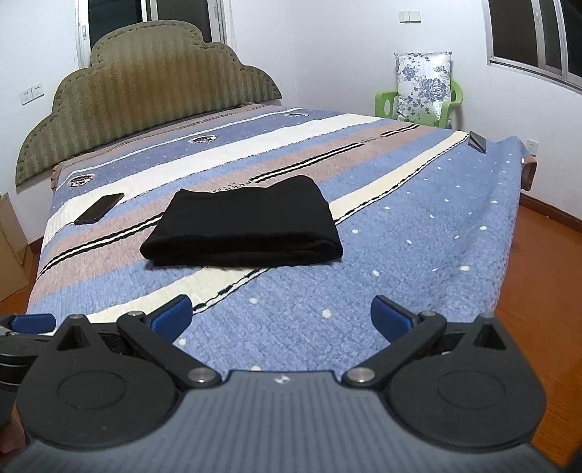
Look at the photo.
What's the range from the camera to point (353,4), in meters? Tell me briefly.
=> Point (353,4) sits 1.534 m from the camera.
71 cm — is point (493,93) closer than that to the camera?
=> nope
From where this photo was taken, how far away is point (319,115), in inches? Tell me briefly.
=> Relative to the camera, point (319,115) sits at a depth of 52.1 in.
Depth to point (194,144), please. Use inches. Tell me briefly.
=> The camera is separated from point (194,144) by 40.8 in.
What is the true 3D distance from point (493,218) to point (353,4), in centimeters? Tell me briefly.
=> Point (353,4) lies at a distance from point (493,218) of about 220.2 cm.
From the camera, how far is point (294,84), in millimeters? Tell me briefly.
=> The estimated depth of point (294,84) from the camera is 2327 mm.
